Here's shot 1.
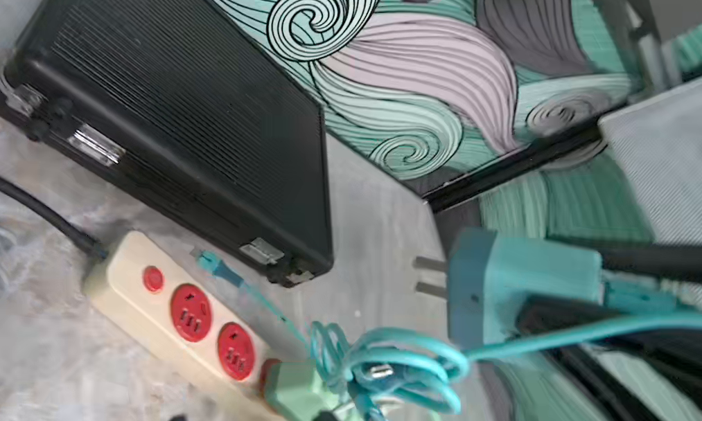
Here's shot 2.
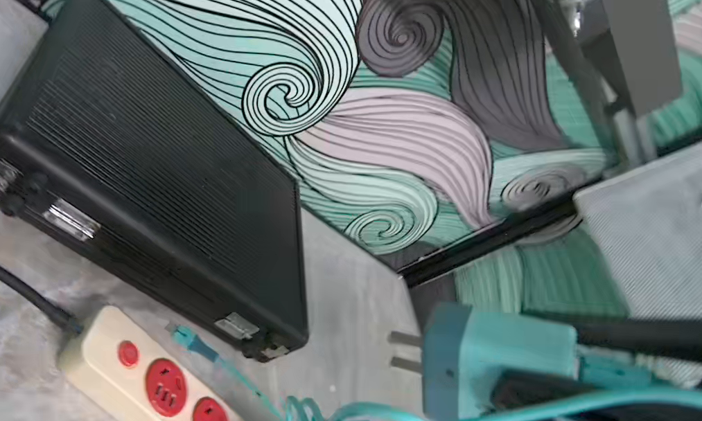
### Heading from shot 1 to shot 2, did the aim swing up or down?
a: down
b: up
b

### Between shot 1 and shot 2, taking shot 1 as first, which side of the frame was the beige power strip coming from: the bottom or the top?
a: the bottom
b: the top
b

